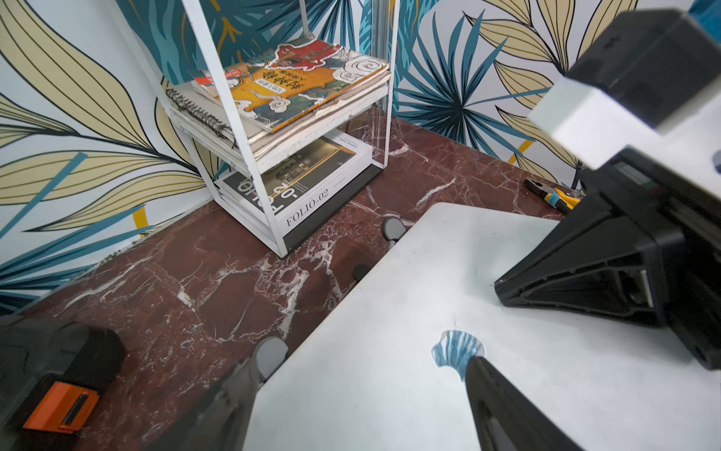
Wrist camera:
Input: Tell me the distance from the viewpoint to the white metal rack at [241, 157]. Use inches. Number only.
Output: 11.4
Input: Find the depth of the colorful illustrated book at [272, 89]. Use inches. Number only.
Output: 13.7
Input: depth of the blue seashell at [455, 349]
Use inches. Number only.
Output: 6.9
